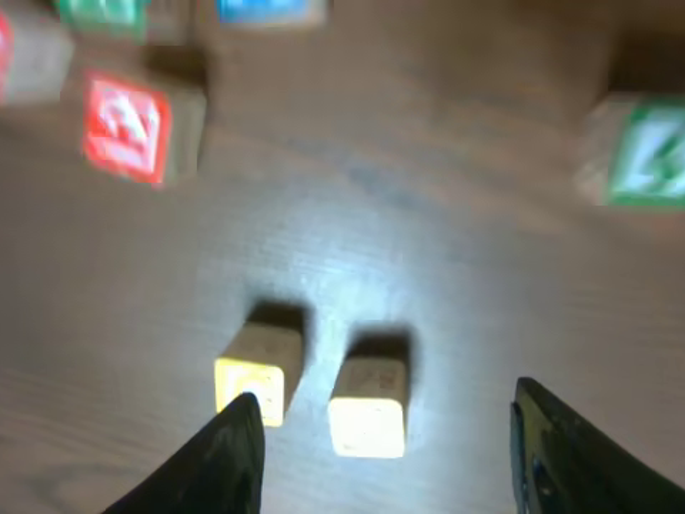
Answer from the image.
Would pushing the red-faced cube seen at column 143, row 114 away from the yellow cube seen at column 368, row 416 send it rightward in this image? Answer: No.
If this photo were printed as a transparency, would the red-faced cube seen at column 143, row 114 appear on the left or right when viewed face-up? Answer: Left.
